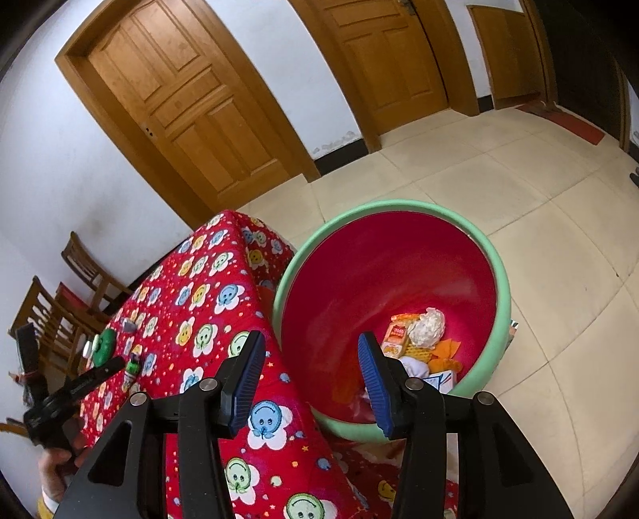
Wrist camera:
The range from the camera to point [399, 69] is 1203 mm.
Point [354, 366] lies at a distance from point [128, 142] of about 1717 mm.
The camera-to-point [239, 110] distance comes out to 1275 mm.
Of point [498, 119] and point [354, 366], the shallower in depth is point [354, 366].
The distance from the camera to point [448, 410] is 66 mm.
